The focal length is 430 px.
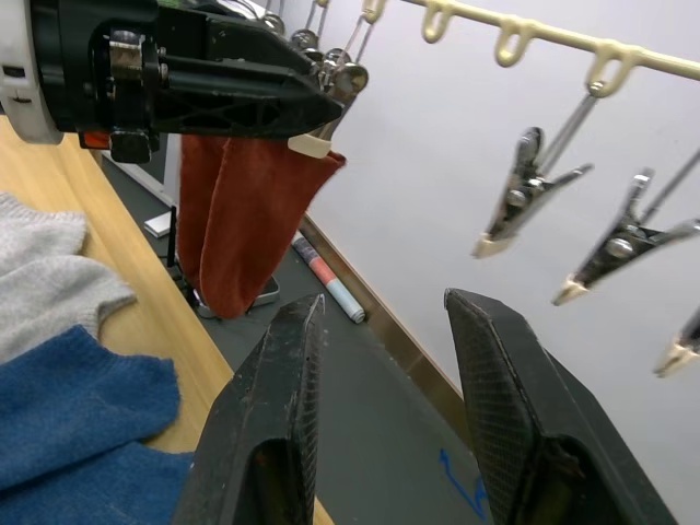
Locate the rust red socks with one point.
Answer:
(235, 213)

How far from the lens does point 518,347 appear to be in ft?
0.231

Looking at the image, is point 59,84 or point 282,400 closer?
point 282,400

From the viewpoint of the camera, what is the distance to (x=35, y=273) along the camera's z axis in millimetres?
303

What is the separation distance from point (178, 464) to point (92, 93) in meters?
0.209

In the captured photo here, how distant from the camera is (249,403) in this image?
0.065 meters

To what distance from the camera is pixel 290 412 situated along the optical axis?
0.203 ft

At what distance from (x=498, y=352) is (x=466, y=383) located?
0.85 inches

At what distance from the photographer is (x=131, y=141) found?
0.518 feet

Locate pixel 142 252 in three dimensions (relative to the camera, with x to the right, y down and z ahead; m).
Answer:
(-0.188, -0.004, 0.385)

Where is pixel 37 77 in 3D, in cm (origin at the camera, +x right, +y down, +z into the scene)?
(-10.3, -5.9, 14.0)

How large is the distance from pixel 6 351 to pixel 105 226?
0.165m

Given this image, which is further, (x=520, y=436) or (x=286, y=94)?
(x=286, y=94)

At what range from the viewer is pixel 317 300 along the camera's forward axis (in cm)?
9.5

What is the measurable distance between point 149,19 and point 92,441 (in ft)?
0.719

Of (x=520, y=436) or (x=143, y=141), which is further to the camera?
(x=143, y=141)

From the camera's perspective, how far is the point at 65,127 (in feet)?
0.511

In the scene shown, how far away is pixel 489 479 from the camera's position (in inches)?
2.90
